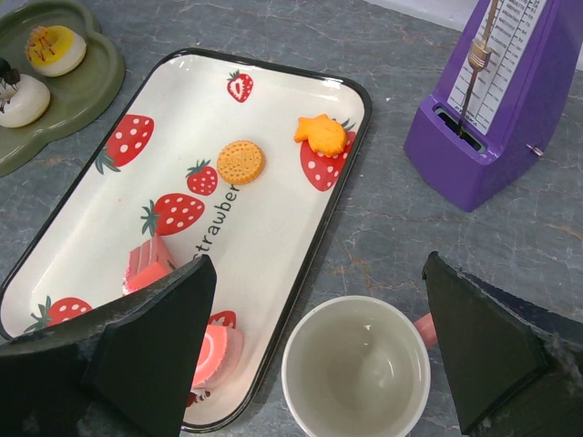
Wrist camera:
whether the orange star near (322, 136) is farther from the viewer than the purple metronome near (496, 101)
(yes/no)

Yes.

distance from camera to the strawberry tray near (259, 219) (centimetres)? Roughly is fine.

Somewhere near 38 cm.

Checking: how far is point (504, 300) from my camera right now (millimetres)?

Its depth is about 93 mm.

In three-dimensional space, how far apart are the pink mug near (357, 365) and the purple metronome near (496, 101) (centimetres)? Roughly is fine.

21 cm

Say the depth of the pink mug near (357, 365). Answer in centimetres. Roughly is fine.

The depth is 27 cm.

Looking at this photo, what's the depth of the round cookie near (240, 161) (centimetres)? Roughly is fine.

Roughly 40 cm from the viewpoint.

